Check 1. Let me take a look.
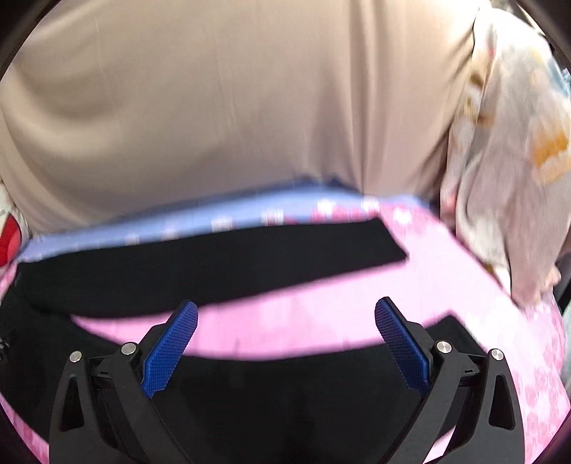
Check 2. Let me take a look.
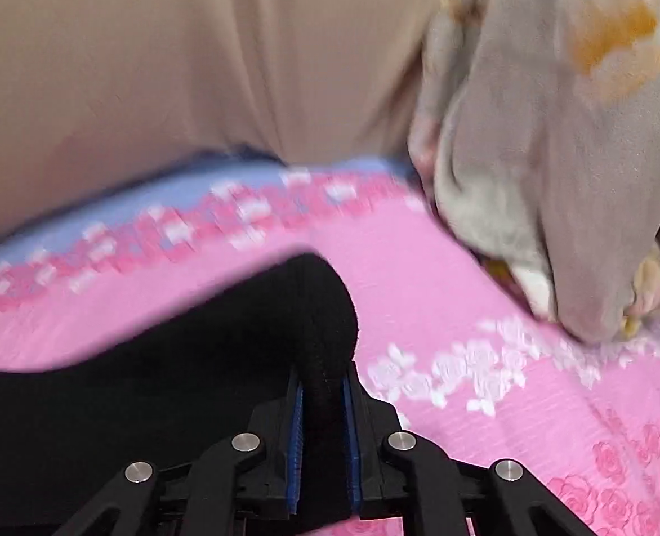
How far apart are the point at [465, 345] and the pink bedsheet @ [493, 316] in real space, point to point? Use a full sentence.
The distance from the point at [465, 345] to the pink bedsheet @ [493, 316] is 4.5cm.
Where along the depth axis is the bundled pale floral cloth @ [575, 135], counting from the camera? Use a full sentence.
The depth of the bundled pale floral cloth @ [575, 135] is 23.6cm.
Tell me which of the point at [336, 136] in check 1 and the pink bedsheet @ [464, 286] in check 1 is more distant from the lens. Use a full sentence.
Given the point at [336, 136] in check 1 and the pink bedsheet @ [464, 286] in check 1, the farther one from the lens is the point at [336, 136] in check 1.
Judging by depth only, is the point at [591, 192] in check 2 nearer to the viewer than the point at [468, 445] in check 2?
No.
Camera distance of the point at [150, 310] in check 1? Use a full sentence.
The point at [150, 310] in check 1 is at a depth of 22.0cm.
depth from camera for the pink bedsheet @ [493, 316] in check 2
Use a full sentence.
The pink bedsheet @ [493, 316] in check 2 lies at roughly 26.5cm from the camera.
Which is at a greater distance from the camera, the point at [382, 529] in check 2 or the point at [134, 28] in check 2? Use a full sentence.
Of the point at [382, 529] in check 2 and the point at [134, 28] in check 2, the one farther from the camera is the point at [134, 28] in check 2.
